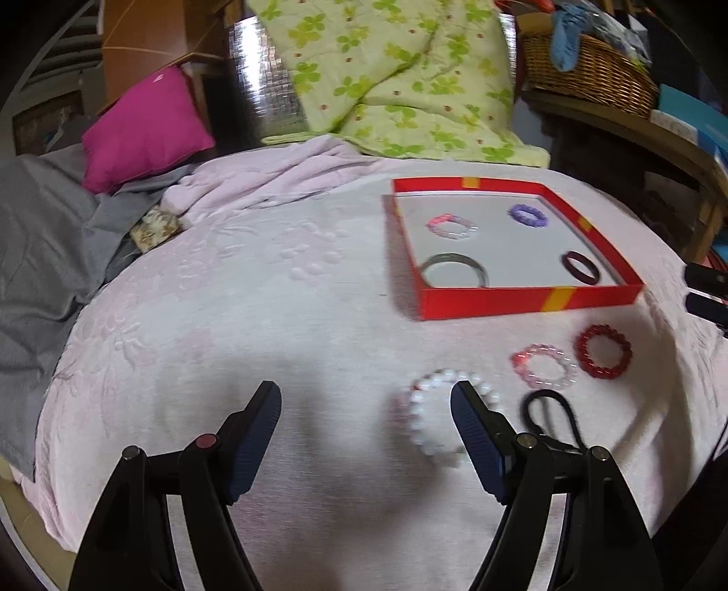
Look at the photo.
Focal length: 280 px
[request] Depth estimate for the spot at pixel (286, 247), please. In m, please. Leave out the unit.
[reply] 0.32
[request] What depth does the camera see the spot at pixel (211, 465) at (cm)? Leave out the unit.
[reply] 6
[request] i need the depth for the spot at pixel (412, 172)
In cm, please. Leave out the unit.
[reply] 51
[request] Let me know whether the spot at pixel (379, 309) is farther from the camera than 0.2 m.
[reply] yes
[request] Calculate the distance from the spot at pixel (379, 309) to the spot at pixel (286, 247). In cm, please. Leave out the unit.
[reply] 15
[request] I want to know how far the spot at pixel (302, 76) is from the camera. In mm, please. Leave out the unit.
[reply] 643
